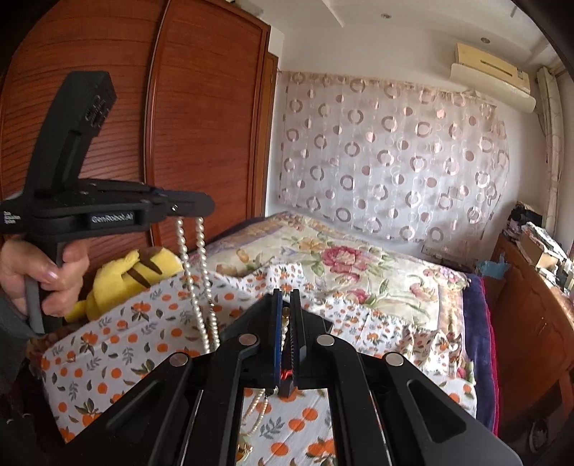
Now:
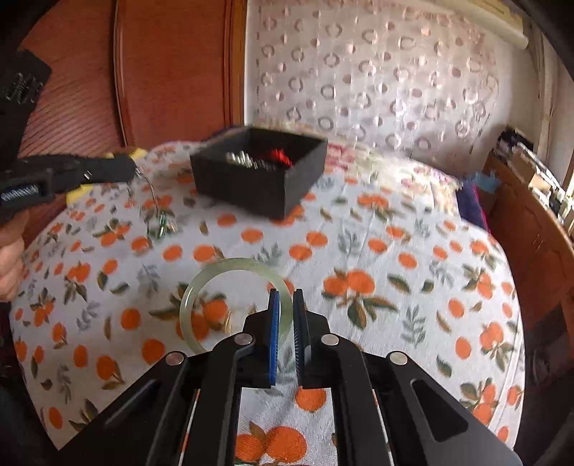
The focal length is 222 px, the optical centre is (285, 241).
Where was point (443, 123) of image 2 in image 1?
[456, 211]
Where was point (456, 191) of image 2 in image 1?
[463, 289]
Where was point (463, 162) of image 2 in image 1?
[473, 249]
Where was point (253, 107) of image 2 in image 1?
[274, 193]
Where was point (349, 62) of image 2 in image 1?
[368, 152]
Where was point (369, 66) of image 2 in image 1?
[387, 156]
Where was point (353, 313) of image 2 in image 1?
[324, 465]
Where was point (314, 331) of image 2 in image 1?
on the gripper
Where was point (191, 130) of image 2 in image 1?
[213, 221]
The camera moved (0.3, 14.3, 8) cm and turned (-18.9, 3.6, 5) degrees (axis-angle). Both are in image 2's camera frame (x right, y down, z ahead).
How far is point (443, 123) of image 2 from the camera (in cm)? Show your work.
Same point in image 1: (456, 211)
Lens distortion: too large to triangulate
Depth by eye ~ 134.7 cm
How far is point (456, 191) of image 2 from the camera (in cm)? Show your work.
Same point in image 1: (463, 289)
Lens distortion: too large to triangulate
Depth by eye ~ 92.7 cm
